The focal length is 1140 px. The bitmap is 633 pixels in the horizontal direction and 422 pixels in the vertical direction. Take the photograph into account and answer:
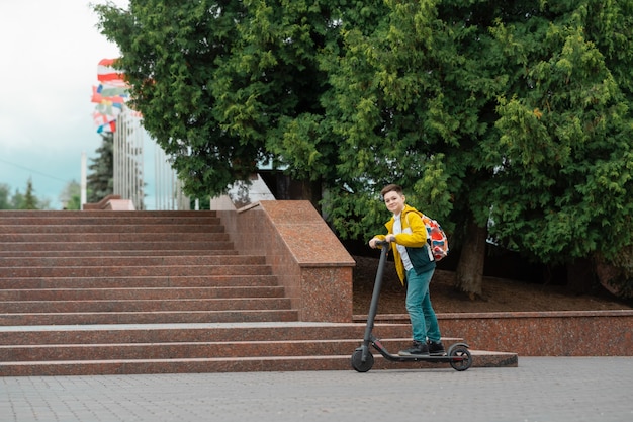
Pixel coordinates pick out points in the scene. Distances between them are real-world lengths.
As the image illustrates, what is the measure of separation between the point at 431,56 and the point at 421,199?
84.3 inches

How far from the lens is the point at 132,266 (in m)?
16.0

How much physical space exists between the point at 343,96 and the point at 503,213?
2997 millimetres

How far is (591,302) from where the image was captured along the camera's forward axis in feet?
66.6

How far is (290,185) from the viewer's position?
22.4 meters

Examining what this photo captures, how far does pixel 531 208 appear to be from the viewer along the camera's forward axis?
17.5 meters

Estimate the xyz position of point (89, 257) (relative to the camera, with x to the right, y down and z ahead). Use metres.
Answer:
(-3.33, 0.68, 16.64)

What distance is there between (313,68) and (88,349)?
335 inches

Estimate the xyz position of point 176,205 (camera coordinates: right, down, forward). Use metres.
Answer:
(-3.08, -0.11, 24.95)

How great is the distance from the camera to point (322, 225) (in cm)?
1560

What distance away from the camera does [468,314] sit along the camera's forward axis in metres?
14.7

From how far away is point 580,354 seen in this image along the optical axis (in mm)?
15062

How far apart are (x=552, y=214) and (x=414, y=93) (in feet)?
9.06

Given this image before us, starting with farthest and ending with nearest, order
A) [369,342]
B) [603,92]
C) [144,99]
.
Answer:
[144,99]
[603,92]
[369,342]

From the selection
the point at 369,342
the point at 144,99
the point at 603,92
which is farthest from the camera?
the point at 144,99

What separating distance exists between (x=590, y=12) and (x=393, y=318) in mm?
5774

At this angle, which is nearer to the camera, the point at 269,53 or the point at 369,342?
the point at 369,342

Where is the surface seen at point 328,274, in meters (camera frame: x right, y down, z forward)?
(0.14, 0.77, 13.80)

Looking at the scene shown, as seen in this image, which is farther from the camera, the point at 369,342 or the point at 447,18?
the point at 447,18

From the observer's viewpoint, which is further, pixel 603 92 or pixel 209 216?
pixel 209 216

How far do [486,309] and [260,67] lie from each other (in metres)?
5.36

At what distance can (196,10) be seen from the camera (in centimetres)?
1866

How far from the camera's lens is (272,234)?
51.4 feet
